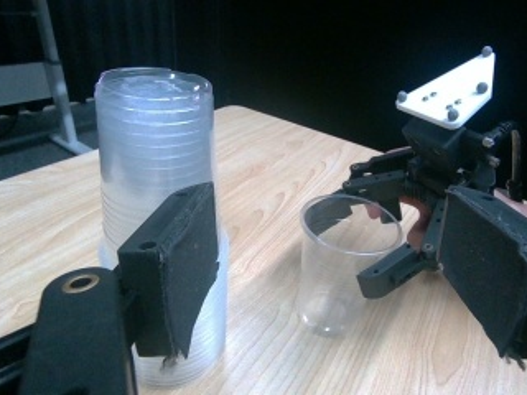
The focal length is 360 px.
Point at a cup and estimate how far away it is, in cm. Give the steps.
Position in the image: (353, 232)
Opposite edges: (346, 331), (354, 196)
Size in the image = sqrt((354 - 346)^2 + (331 - 196)^2) = 135 px
Actual size ≈ 10.2 cm
Depth = focal length * actual size / size in the image = 360 * 10.2 / 135 = 27.2 cm
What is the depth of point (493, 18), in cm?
74.5
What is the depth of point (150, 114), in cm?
14.6
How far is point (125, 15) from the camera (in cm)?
210.6
